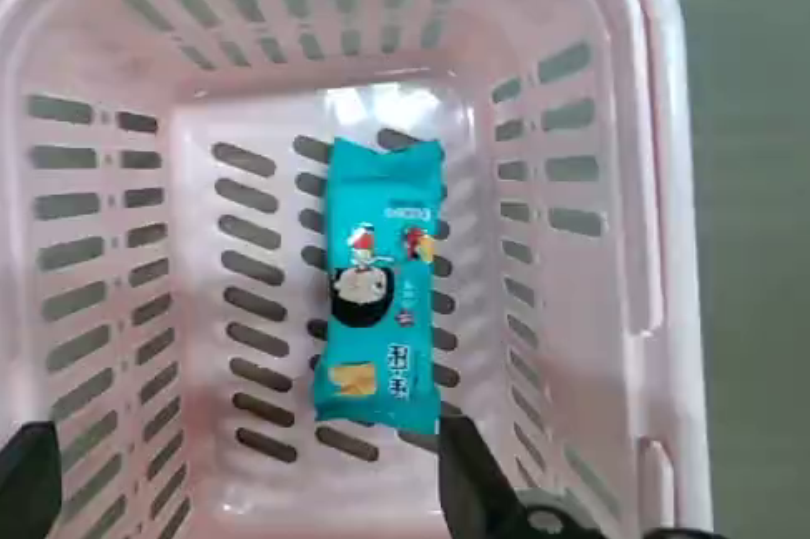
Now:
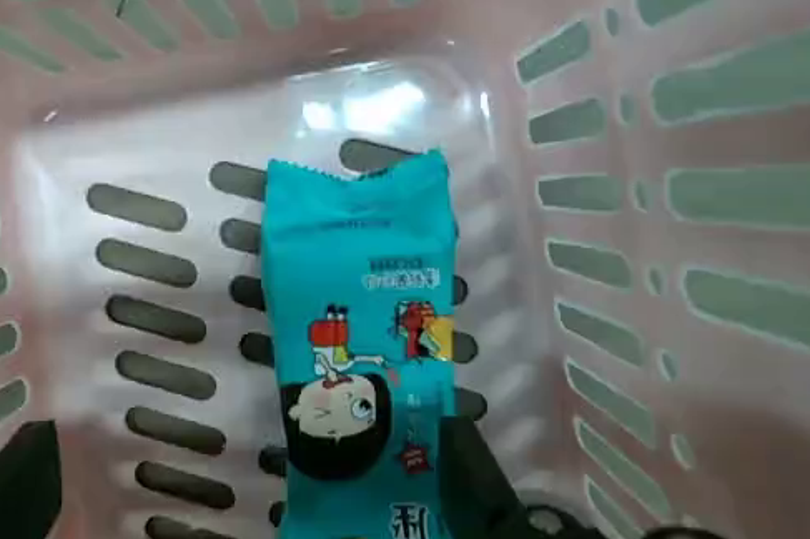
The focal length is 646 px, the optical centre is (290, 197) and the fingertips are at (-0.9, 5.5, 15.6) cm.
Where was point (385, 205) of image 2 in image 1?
[402, 170]
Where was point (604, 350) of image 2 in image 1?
[518, 260]
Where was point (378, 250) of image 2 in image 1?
[395, 195]
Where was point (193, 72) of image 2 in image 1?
[292, 76]
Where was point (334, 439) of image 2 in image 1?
[359, 303]
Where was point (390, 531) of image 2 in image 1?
[386, 360]
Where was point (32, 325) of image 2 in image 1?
[174, 225]
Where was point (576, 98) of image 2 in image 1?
[514, 117]
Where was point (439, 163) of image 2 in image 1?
[438, 148]
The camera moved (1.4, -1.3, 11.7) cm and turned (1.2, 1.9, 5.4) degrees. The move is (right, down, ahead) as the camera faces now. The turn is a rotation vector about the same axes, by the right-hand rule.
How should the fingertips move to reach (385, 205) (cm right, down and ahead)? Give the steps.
Match in image 1: (402, 170)
Lens distortion: small
Corrected for the turn = (402, 170) rotated by (-1.2, -1.9, -5.4) degrees = (378, 174)
Shift in y = 174 - 205 = -31 px
Pixels from centre = 174 - 197 = -23 px
Depth = (focal length * move down - pixels from centre * move ahead) / shift = (646 * (-1.3) - (-23) * 11.7) / (-31) = (-839.8 - (-269.1)) / (-31) = -570.7 / (-31) = 18.4 cm
Right of the camera = (x - centre x) * depth / focal length = (385 - 290) * 18.4 / 646 = 2.7 cm
Down from the camera = (y - centre y) * depth / focal length = (205 - 197) * 18.4 / 646 = 0.2 cm
From the fingertips = (right, down, depth) - fingertips = (2.7, 0.2, 18.4) - (-0.9, 5.5, 15.6) = (3.6, -5.3, 2.8) cm
Between the fingers? no
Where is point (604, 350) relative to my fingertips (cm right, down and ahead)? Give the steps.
Match in image 1: (518, 260)
Lens distortion: small
Corrected for the turn = (518, 260) rotated by (-1.2, -1.9, -5.4) degrees = (500, 252)
Shift in x = 500 - 604 = -104 px
Pixels from centre = 500 - 290 = 210 px
Depth = (focal length * move right - pixels from centre * move ahead) / shift = (646 * 1.4 - 210 * 11.7) / (-104) = (904.4 - 2457) / (-104) = -1552.6 / (-104) = 14.9 cm
Right of the camera = (x - centre x) * depth / focal length = (604 - 290) * 14.9 / 646 = 7.2 cm
Down from the camera = (y - centre y) * depth / focal length = (350 - 197) * 14.9 / 646 = 3.5 cm
From the fingertips = (right, down, depth) - fingertips = (7.2, 3.5, 14.9) - (-0.9, 5.5, 15.6) = (8.1, -2.0, -0.7) cm
Between the fingers? no
